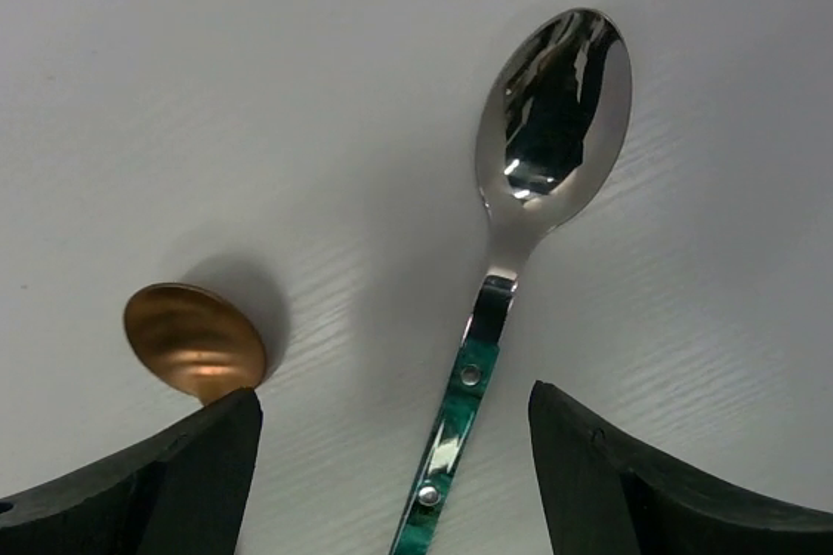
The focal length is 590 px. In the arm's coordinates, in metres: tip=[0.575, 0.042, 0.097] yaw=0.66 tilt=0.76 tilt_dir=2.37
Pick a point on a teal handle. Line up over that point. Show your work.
Teal handle: pixel (475, 360)
Spot straight below the gripper: (422, 359)
Error right in the picture ≈ 0.019 m
Error up in the picture ≈ 0.002 m
Picture right, in the arm's axes = (cos(yaw), sin(yaw)) = (cos(0.66), sin(0.66)) = (0.790, 0.613)
Picture up, in the arm's axes = (-sin(yaw), cos(yaw)) = (-0.613, 0.790)
Move = error right × picture right + error up × picture up = 0.019 × (0.790, 0.613) + 0.002 × (-0.613, 0.790) = (0.014, 0.013) m
New position = tip + move = (0.575, 0.042) + (0.014, 0.013) = (0.589, 0.055) m
Distance to move = √(0.014² + 0.013²) = 0.019 m
Lined up to begin with (within 0.02 m)? 0.019 < 0.02, so yes
